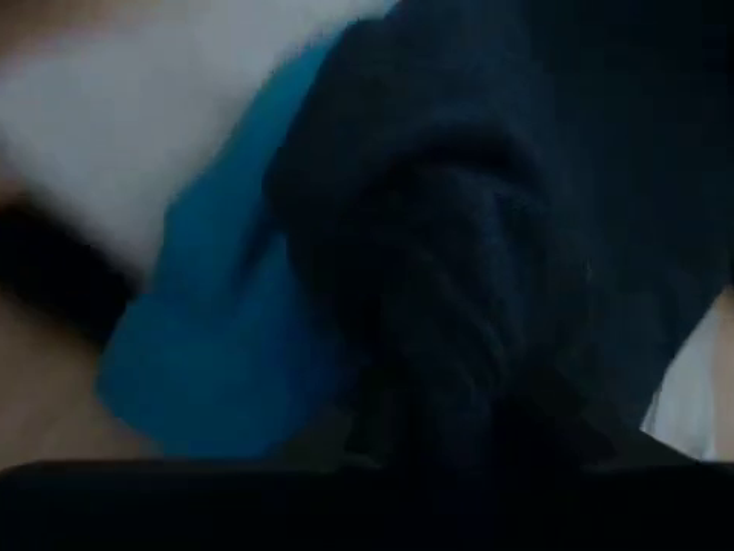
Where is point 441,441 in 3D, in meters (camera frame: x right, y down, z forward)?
(0.012, 0.027, 0.080)

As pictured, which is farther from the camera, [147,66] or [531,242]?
[147,66]

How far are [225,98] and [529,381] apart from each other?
25.3 cm

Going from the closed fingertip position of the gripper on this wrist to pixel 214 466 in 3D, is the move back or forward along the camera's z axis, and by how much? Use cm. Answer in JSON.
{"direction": "back", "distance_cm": 7.1}

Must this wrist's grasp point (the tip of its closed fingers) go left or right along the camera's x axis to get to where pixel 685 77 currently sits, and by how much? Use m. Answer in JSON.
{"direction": "right", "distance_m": 0.106}

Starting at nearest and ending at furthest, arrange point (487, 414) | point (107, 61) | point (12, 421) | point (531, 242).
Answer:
1. point (487, 414)
2. point (531, 242)
3. point (12, 421)
4. point (107, 61)

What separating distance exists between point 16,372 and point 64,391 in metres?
0.017

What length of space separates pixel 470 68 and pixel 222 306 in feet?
0.307

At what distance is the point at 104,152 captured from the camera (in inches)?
9.54

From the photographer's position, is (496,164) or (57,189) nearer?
(496,164)

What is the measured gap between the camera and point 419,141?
11.2 cm

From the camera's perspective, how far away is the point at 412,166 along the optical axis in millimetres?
112

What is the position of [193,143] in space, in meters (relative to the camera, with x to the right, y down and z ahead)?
(-0.087, -0.067, 0.260)

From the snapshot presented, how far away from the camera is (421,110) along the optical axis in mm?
120

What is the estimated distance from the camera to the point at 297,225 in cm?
12.2

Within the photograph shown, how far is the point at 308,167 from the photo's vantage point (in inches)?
4.83

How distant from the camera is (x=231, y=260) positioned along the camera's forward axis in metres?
0.128

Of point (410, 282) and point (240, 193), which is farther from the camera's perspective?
point (240, 193)

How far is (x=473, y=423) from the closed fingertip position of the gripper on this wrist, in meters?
0.027

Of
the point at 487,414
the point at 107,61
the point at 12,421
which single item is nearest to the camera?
the point at 487,414

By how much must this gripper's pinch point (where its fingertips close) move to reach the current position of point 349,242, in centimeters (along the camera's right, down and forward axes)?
(-2.4, -2.8, 0.3)

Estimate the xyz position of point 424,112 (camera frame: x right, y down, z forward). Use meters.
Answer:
(0.014, -0.039, 0.119)

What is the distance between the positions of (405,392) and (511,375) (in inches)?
0.76

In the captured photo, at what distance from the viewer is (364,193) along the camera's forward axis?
113mm

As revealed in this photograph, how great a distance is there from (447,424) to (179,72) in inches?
10.44

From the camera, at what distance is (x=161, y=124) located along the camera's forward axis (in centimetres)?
25.9
